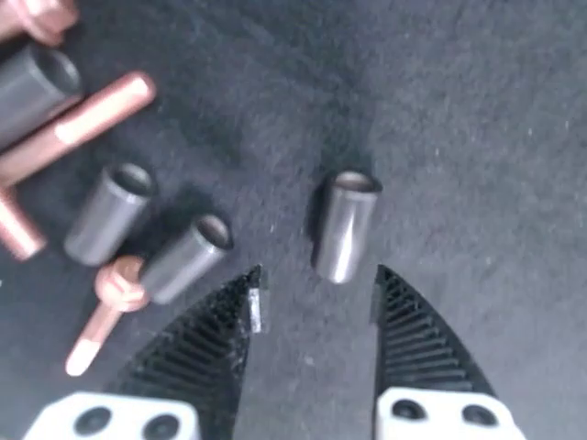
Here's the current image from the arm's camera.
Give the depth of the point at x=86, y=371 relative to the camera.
0.195 metres.
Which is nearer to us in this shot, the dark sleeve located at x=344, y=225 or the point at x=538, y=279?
The dark sleeve located at x=344, y=225.
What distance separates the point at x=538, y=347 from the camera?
0.179 metres.
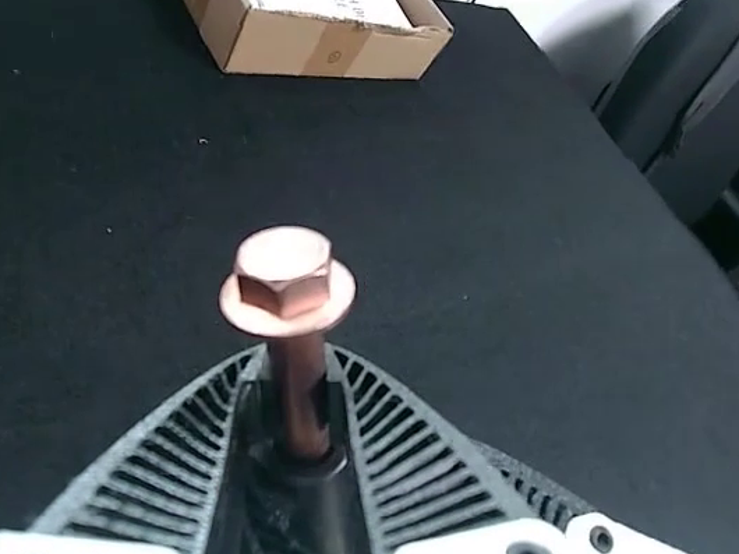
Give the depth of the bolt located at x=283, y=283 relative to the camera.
0.093 metres.
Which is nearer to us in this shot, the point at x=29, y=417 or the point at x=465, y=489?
The point at x=465, y=489.
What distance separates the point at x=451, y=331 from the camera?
0.368 metres.
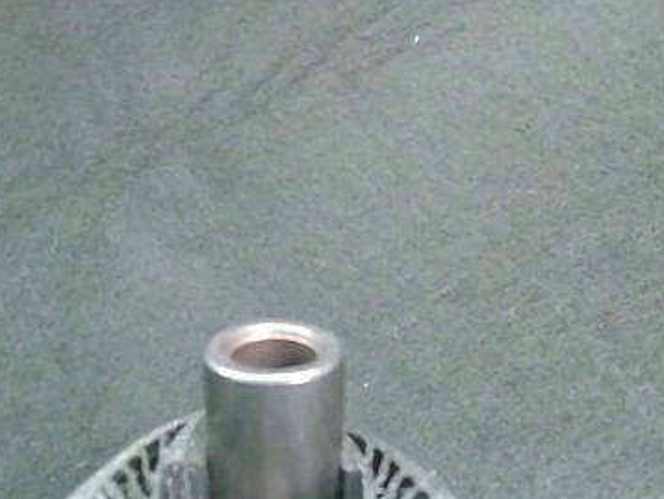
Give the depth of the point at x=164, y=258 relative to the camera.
0.206 metres.
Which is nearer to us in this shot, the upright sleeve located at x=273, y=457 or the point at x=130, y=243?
The upright sleeve located at x=273, y=457.
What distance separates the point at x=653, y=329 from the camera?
0.195 metres.
